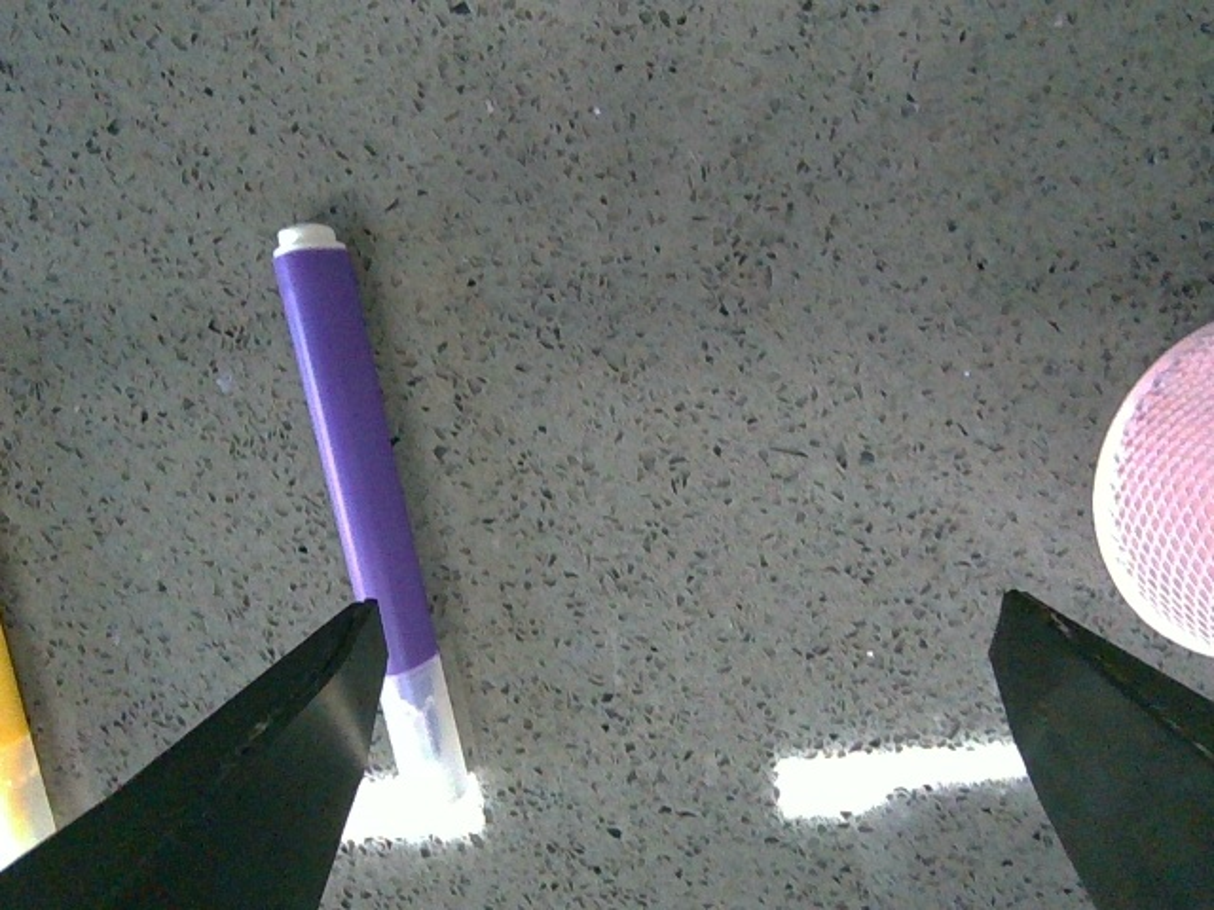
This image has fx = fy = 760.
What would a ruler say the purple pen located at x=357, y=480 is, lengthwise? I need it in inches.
5.2 in.

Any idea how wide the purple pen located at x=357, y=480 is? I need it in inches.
0.6 in.

